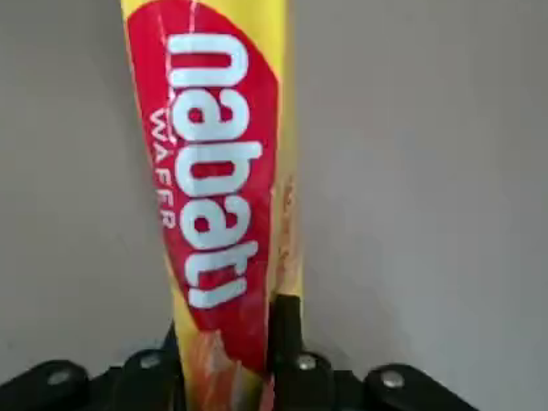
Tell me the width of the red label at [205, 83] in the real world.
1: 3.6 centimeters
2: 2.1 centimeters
2
